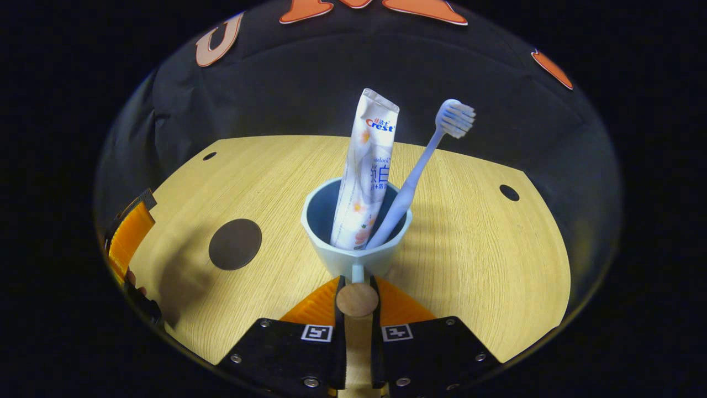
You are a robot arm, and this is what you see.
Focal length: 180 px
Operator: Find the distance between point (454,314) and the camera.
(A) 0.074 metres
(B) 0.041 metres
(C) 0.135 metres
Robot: (C) 0.135 metres
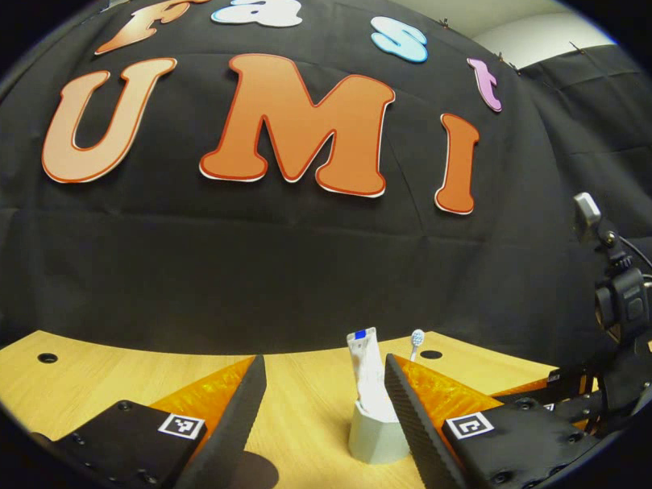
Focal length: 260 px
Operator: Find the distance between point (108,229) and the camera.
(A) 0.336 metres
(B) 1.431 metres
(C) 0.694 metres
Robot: (A) 0.336 metres
